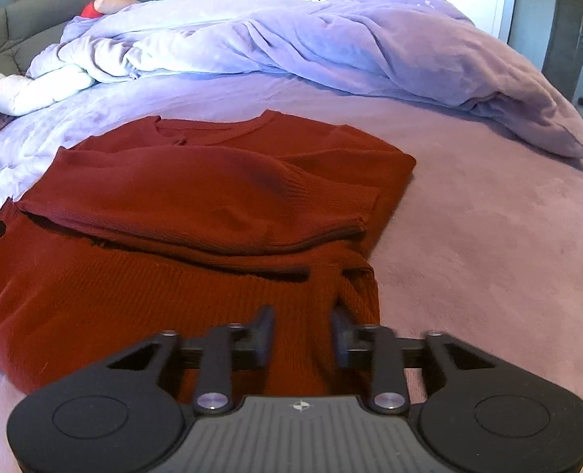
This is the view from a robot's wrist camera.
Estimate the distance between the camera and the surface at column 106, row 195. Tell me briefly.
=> Somewhere near 9.3 inches.
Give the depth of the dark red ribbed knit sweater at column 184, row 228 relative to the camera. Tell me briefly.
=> Depth: 8.1 inches.
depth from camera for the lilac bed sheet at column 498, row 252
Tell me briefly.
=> Roughly 7.8 inches from the viewpoint.
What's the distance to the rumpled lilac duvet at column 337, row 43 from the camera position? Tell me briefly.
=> It's 16.9 inches away.
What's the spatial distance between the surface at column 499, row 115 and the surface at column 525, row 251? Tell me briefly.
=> They're about 10.6 inches apart.
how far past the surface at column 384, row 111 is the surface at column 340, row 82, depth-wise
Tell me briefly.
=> Around 2.4 inches deeper.
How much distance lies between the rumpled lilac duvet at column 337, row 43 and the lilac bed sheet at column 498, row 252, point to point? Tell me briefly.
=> ~16.5 inches
